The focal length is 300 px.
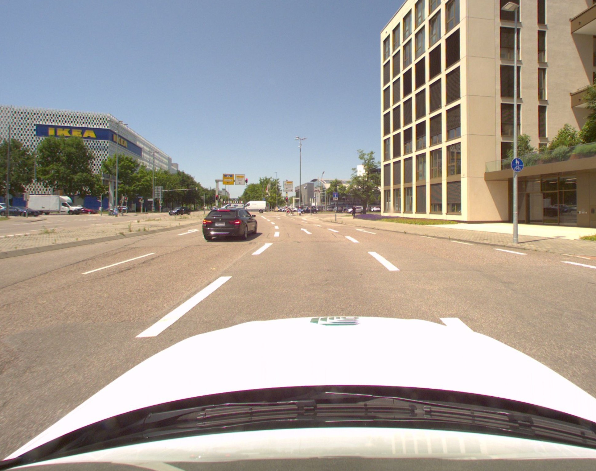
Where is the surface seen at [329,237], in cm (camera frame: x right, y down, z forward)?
(159, 10, 1414)

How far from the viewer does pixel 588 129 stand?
19.1m

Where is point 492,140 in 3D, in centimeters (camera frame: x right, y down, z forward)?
(1746, -829, 2430)

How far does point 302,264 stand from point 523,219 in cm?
2752

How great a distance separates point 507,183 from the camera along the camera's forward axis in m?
24.7

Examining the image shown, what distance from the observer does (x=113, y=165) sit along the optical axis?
80.8 metres

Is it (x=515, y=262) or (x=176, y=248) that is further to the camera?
(x=176, y=248)

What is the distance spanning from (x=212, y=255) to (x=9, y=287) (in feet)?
14.0

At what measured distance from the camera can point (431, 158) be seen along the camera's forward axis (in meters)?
29.8

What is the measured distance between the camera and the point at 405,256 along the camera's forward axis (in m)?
8.41

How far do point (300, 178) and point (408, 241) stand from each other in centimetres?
4357

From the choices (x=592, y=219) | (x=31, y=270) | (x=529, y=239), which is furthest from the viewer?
(x=592, y=219)

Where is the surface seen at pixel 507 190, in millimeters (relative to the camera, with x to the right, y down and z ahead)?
(19000, -3932, 24763)

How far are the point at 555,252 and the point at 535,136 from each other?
870 inches

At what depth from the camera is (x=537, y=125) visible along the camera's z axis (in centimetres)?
2434

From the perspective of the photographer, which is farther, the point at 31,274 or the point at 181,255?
the point at 181,255

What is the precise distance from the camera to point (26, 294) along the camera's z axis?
5.94 metres

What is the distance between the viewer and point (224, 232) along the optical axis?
1296 centimetres

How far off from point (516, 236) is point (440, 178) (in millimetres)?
15800

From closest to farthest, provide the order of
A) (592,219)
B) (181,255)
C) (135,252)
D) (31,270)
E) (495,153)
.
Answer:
(31,270) < (181,255) < (135,252) < (592,219) < (495,153)

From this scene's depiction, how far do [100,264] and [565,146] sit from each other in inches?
1041

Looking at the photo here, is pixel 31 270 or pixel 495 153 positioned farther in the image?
pixel 495 153

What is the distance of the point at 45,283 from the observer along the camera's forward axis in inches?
260
